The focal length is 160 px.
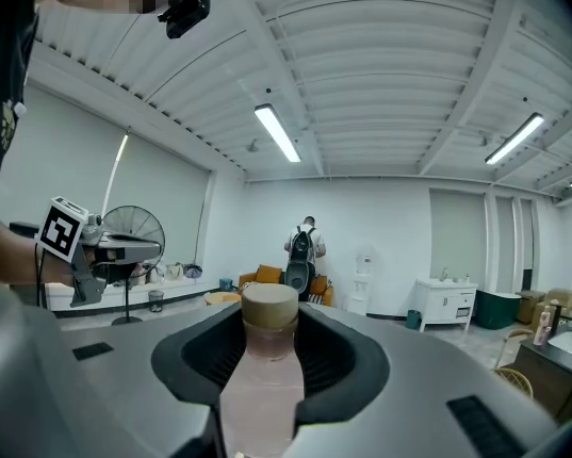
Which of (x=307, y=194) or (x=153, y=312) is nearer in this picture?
(x=153, y=312)

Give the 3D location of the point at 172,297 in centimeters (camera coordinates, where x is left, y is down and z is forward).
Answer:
(198.7, 123.8, 235.3)

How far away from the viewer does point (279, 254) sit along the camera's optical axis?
3593mm

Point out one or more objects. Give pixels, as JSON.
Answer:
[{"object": "tan cap", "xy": [268, 305]}, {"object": "container", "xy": [260, 404]}]

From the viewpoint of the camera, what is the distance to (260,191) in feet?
13.092

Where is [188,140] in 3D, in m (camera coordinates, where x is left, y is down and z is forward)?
(1.703, -1.582, 2.347)

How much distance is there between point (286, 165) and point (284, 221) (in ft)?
4.123

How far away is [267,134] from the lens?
95.85 inches

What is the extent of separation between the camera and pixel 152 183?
2.160 meters

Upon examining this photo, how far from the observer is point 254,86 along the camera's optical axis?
4.856 feet

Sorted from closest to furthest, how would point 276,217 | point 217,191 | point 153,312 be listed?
1. point 153,312
2. point 217,191
3. point 276,217

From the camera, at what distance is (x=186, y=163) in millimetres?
2728

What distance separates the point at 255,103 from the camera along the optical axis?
1.761 m

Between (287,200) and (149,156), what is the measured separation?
9.465 ft

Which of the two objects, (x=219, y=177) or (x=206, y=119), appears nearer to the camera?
(x=206, y=119)

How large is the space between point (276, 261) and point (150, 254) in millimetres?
3440

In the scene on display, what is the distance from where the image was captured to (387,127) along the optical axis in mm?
1902

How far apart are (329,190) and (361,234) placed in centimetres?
113.9
